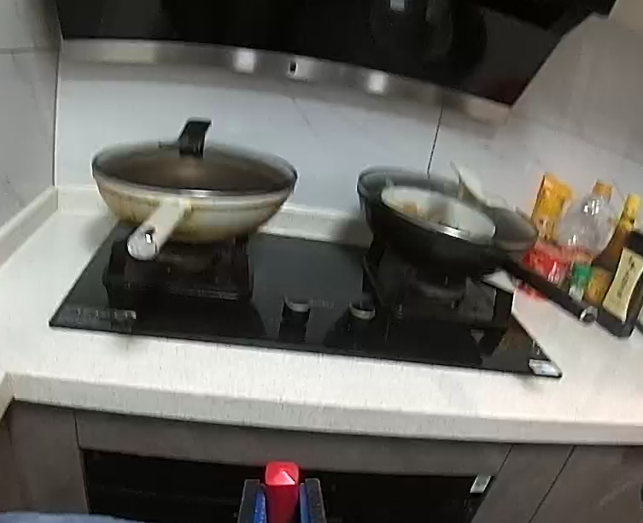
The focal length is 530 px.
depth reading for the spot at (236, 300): 77 cm
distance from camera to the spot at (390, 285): 89 cm
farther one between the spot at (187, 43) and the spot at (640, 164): the spot at (640, 164)
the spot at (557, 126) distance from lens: 111 cm
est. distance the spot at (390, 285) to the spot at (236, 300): 27 cm
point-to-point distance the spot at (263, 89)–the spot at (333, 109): 15 cm
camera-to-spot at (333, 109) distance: 105 cm
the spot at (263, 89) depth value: 101 cm
